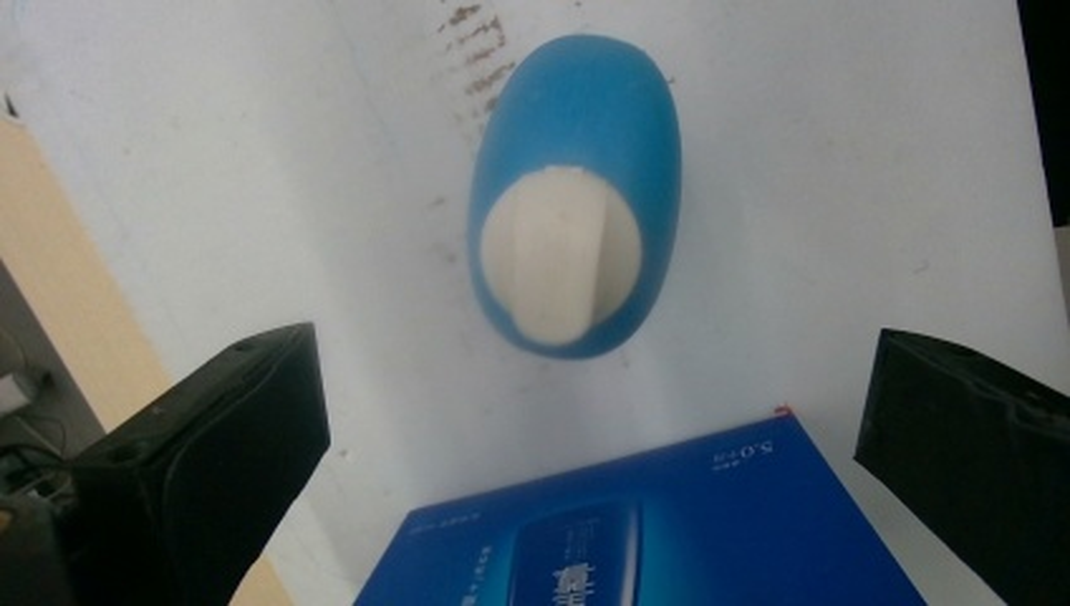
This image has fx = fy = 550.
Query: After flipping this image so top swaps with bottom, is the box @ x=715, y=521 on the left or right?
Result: right
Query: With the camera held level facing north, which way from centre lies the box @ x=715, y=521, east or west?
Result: east
